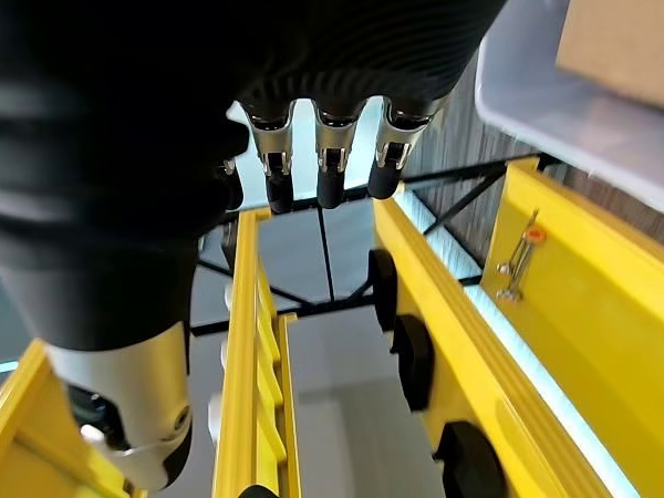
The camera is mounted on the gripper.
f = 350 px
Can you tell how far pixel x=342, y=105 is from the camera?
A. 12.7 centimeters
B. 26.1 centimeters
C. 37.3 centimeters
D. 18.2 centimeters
A. 12.7 centimeters

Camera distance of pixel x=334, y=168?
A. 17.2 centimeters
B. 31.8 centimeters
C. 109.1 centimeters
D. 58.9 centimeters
A. 17.2 centimeters

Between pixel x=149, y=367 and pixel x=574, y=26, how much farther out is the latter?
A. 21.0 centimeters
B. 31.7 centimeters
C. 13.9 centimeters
B. 31.7 centimeters

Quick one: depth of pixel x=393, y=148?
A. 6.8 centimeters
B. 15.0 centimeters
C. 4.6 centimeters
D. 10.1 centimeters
B. 15.0 centimeters

